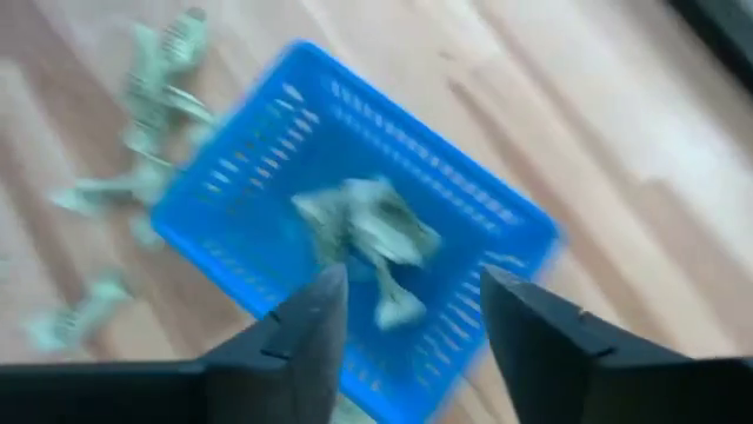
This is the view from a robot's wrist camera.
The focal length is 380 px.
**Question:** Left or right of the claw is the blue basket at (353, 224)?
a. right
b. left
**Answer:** b.

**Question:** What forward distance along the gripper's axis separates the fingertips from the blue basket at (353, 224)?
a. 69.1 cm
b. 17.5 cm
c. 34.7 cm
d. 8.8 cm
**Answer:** d.

